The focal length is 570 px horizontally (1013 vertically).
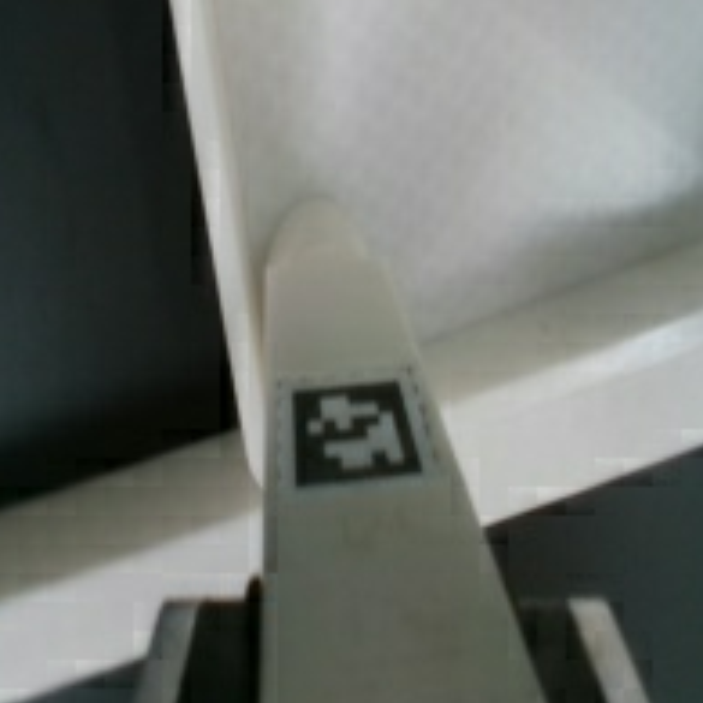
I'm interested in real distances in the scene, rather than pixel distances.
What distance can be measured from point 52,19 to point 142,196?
0.035m

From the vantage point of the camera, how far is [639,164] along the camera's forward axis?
0.186 m

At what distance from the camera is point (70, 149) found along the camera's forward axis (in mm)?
163

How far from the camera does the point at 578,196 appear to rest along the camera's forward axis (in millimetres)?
186

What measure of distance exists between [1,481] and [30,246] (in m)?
0.048

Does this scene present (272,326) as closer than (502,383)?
Yes

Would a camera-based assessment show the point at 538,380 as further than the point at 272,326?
Yes

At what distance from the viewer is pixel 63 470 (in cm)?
18.6

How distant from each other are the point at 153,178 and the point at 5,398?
63 millimetres

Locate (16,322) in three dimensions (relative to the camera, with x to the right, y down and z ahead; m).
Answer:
(-0.102, -0.005, 0.173)

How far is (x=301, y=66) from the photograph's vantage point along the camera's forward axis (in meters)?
0.164

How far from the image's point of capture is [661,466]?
0.716 feet

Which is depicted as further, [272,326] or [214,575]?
[214,575]

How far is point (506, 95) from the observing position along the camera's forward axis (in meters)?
0.174

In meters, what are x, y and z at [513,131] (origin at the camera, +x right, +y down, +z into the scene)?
(0.050, -0.038, 0.177)

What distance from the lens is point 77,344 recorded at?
177 millimetres

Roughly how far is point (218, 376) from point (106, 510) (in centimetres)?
4.1

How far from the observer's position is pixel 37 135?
0.161 m

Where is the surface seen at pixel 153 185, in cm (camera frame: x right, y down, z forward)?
(-5.9, -2.8, 16.8)

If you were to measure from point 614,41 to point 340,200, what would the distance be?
0.088m

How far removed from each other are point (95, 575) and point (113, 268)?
0.051m
